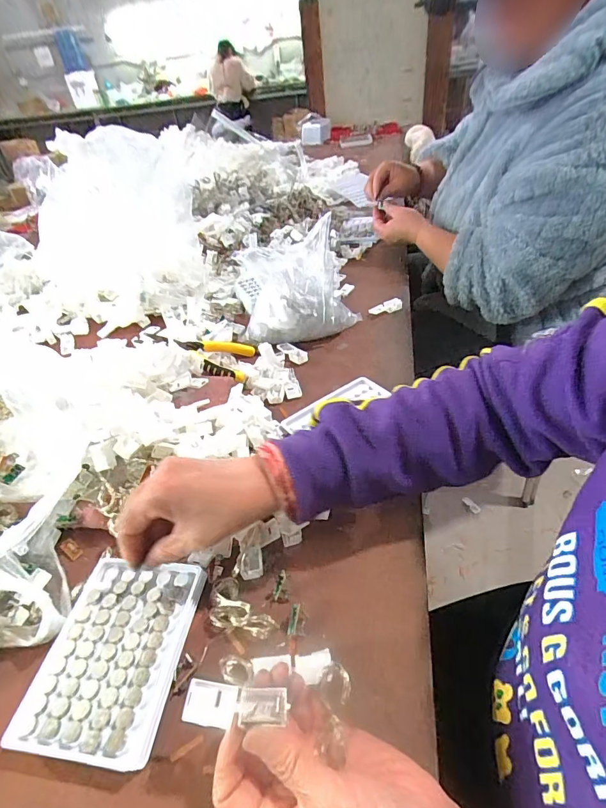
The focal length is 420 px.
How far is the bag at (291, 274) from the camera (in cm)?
59.9
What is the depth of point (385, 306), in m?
0.659
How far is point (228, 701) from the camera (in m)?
0.227
